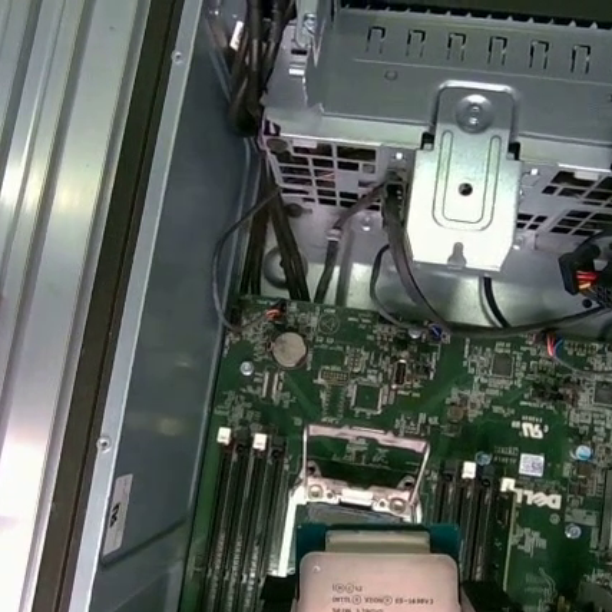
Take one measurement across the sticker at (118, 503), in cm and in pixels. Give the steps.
Actual size: about 3.0 cm
Edge pixels: (111, 552), (123, 475)
Size in pixels = sqrt((123 - 111)^2 + (552 - 475)^2) = 78 px
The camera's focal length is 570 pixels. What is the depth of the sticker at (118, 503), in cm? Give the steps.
Distance = focal length * actual size / size in pixels = 570 * 3.0 / 78 = 21.9 cm
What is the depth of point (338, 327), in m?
0.335
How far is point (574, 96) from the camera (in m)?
0.256
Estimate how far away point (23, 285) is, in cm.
37.2
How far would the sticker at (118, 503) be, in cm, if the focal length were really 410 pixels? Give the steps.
Distance = focal length * actual size / size in pixels = 410 * 3.0 / 78 = 15.8 cm
